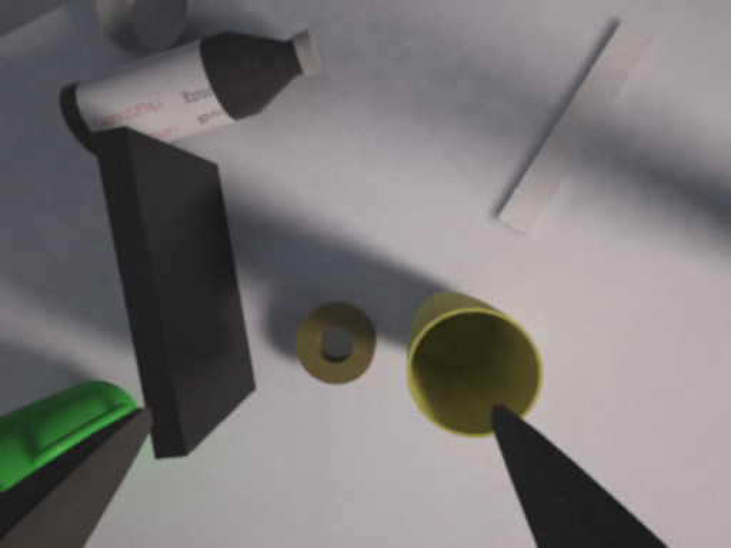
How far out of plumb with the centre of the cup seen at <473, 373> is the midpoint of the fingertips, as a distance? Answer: 0.07 metres
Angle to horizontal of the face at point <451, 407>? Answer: 88 deg
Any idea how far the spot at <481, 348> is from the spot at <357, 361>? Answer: 0.11 metres
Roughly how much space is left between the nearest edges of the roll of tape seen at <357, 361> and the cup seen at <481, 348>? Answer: 0.03 metres
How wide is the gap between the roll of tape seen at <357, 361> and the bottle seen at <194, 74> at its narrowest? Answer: 0.17 metres
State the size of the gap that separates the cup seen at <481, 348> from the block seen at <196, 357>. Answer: 0.15 metres
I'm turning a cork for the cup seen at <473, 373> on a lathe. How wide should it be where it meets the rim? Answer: 0.07 metres
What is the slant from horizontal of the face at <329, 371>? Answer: 0 deg
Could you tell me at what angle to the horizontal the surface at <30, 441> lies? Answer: 90 deg
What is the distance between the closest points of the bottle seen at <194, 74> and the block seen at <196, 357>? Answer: 0.02 metres
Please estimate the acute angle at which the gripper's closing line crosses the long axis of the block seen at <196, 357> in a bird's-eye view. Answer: 81 deg
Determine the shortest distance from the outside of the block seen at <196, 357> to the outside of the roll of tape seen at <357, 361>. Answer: 0.05 metres
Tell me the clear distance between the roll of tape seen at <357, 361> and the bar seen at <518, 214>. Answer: 0.14 metres
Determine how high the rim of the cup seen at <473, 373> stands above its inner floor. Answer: 0.12 metres
